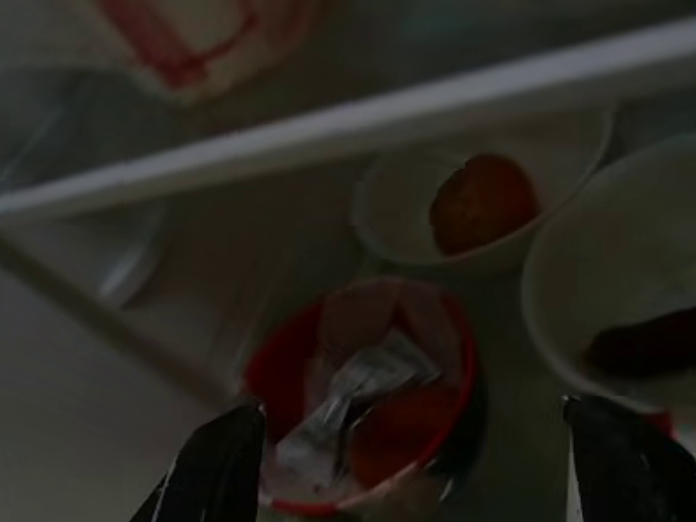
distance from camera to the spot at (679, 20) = 0.12 meters
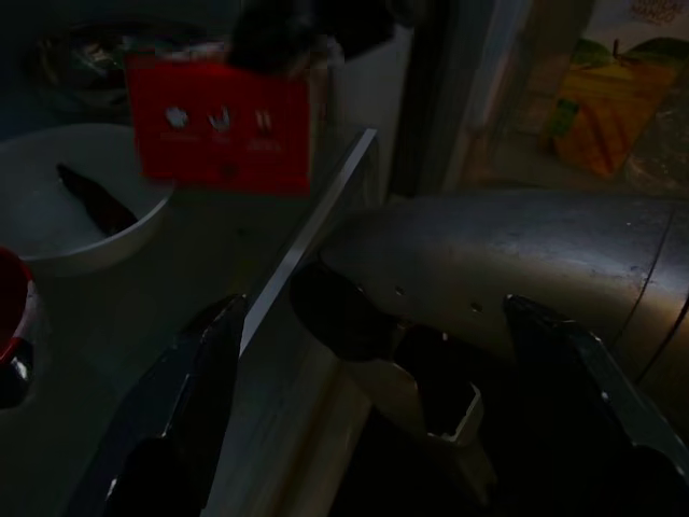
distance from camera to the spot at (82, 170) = 0.37 meters
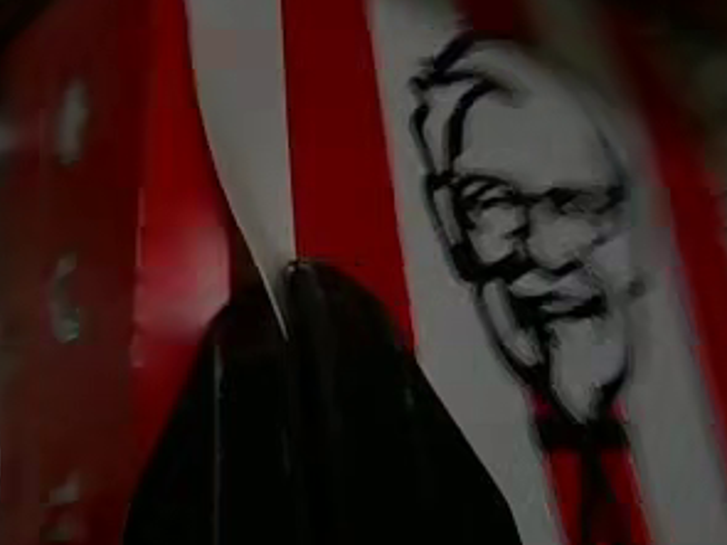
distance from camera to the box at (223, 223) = 0.12 meters
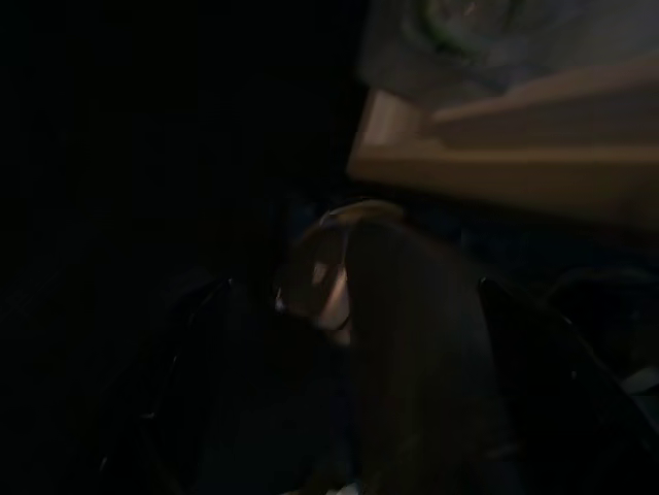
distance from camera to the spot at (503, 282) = 0.10 meters
